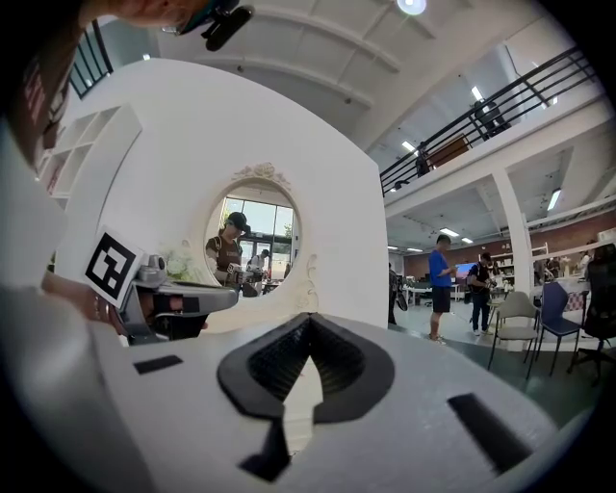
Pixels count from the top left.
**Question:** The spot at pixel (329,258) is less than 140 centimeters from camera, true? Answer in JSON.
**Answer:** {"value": true}

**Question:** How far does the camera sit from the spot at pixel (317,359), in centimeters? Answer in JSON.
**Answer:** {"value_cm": 9.3}

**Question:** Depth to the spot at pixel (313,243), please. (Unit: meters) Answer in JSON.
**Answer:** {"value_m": 0.771}

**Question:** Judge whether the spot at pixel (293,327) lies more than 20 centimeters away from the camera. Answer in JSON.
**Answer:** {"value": false}

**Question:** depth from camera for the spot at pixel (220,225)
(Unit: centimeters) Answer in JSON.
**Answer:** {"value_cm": 60.9}

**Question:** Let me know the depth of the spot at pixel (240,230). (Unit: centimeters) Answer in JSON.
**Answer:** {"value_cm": 64.3}

